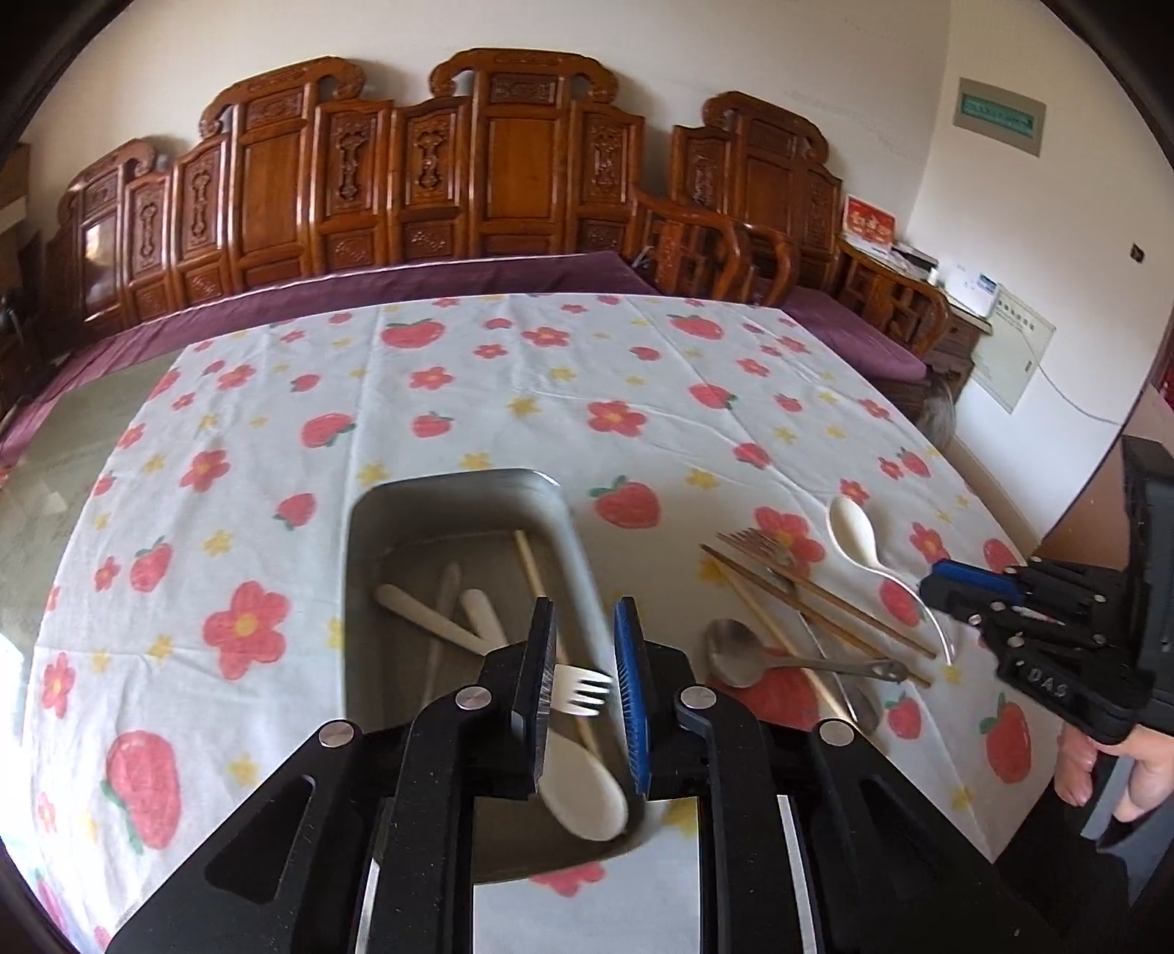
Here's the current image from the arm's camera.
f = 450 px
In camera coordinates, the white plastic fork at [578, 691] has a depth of 20.9cm.
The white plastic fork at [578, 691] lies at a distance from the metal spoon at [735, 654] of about 9.9cm.
